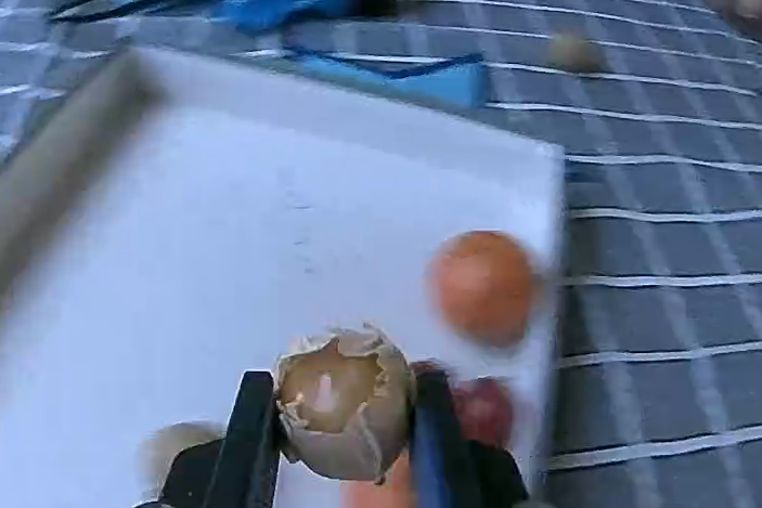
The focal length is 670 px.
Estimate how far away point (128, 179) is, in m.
0.278
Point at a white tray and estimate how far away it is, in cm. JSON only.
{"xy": [203, 212], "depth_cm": 26.7}
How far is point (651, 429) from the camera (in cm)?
21.5
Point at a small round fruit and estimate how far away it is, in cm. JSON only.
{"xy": [479, 275], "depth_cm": 21.9}
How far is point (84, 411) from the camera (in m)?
0.202
